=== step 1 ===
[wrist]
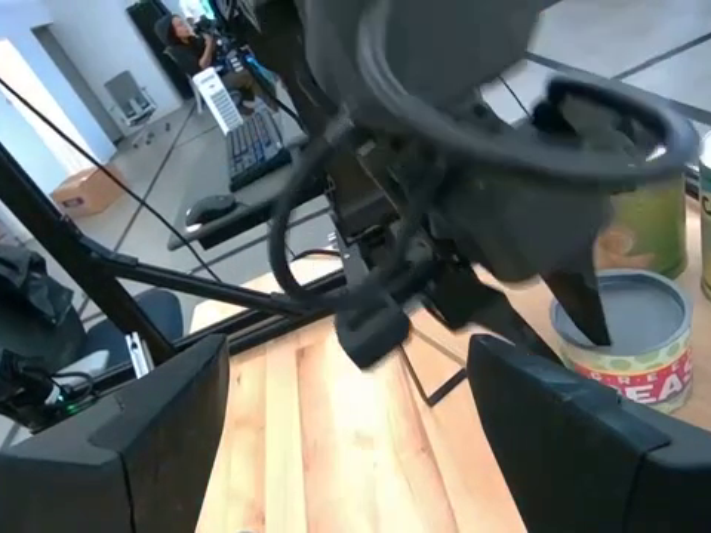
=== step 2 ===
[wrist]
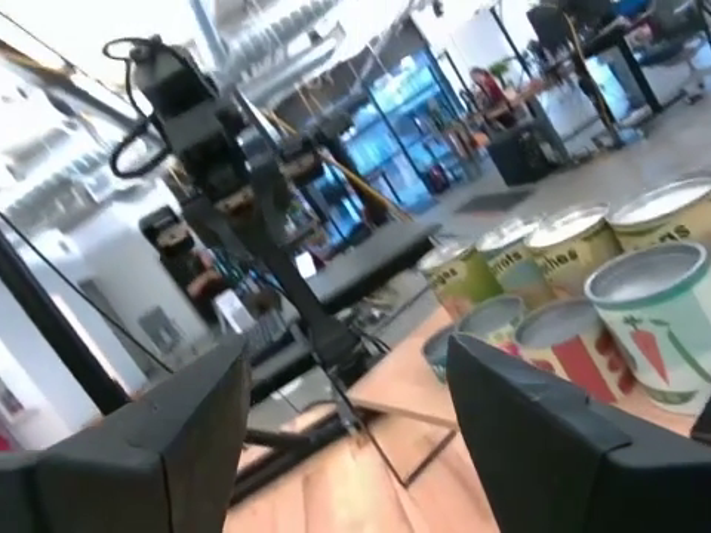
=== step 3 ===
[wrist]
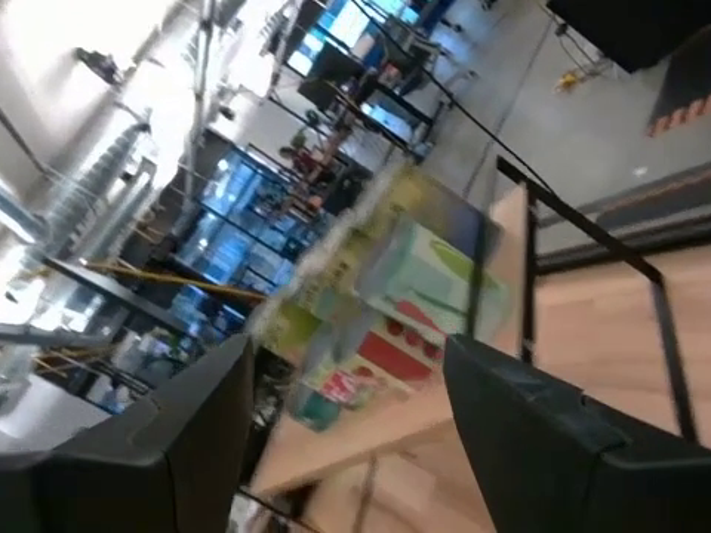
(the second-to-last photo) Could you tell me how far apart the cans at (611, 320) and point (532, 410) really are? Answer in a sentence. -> The 3D distance between the cans at (611, 320) and point (532, 410) comes to 26.7 cm.
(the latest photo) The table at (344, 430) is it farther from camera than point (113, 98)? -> no
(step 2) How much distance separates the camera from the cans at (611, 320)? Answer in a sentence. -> The camera depth at the cans at (611, 320) is 30.9 cm.
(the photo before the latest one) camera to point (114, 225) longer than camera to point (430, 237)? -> yes
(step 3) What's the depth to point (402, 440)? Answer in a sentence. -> The image puts point (402, 440) at a depth of 33.7 cm.
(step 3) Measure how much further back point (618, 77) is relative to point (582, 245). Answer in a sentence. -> From the viewpoint, point (618, 77) is farther than point (582, 245) by approximately 223.5 cm.
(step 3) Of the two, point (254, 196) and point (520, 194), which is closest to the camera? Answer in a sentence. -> Between point (520, 194) and point (254, 196), the nearer to the camera turns out to be point (520, 194).
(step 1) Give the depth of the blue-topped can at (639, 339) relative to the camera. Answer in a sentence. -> The blue-topped can at (639, 339) lies at roughly 26.0 cm from the camera.
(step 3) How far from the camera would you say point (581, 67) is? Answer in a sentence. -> Point (581, 67) lies at roughly 327.5 cm from the camera.
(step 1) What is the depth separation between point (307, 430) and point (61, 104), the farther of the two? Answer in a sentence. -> The additional distance from the camera to point (61, 104), beyond point (307, 430), is 454.3 cm.
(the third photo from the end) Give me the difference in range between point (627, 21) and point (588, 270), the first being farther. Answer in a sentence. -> The depth offset of point (627, 21) relative to point (588, 270) is 333.0 cm.
